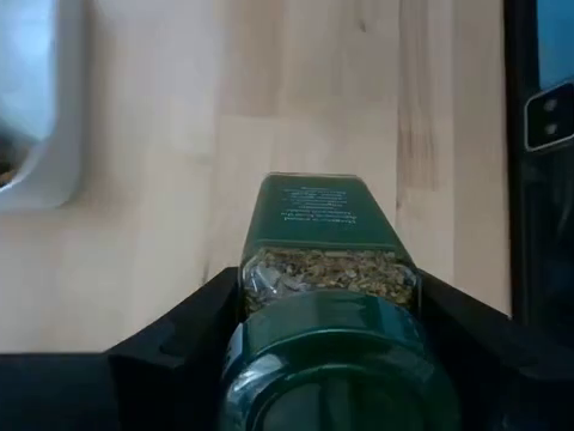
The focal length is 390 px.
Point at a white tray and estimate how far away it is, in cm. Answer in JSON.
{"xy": [22, 48], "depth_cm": 27.3}
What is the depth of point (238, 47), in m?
0.298
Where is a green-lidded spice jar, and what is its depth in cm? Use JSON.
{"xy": [322, 246], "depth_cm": 9.1}
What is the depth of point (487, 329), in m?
0.069
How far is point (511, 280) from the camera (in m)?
0.298
